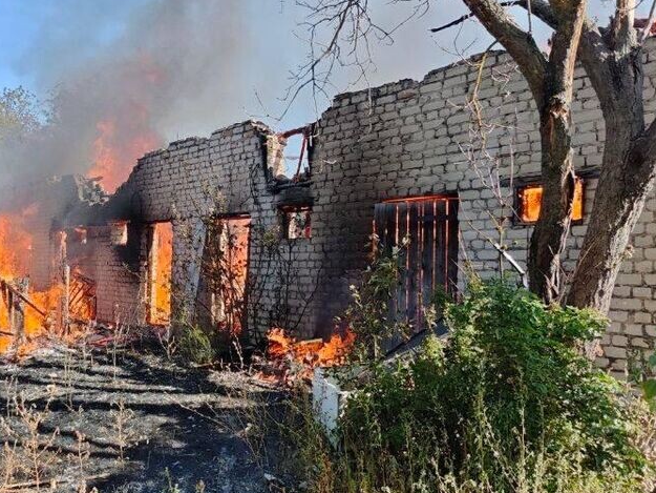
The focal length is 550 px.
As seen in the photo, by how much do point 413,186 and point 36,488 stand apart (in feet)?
19.1

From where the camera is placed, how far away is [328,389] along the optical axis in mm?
4860

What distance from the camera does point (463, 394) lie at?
12.6ft

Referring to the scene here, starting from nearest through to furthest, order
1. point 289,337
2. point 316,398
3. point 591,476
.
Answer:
point 591,476 → point 316,398 → point 289,337

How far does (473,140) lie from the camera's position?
7.14 metres

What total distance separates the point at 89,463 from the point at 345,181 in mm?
5572

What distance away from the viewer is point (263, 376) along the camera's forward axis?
817 centimetres

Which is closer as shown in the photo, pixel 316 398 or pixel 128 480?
pixel 128 480

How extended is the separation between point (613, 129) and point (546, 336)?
177cm

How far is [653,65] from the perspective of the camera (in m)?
6.22

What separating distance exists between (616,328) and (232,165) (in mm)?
6698

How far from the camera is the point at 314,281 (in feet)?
29.0

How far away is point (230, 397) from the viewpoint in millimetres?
6951

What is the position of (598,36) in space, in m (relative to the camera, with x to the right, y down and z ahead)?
(2.00, -1.60, 4.79)

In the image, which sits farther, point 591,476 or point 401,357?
point 401,357

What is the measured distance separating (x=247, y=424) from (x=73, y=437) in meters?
1.80

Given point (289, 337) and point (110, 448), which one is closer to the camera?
point (110, 448)

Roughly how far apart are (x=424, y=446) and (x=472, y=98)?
291cm

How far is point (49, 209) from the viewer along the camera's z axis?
1366cm

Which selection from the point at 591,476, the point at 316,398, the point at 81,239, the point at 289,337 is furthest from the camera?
the point at 81,239

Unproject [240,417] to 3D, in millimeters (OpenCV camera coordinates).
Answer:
(-1007, 1937, 6079)

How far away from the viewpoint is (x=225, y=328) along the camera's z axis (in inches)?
394

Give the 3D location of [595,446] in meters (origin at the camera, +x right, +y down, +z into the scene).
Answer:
(1.57, 1.22, 3.68)
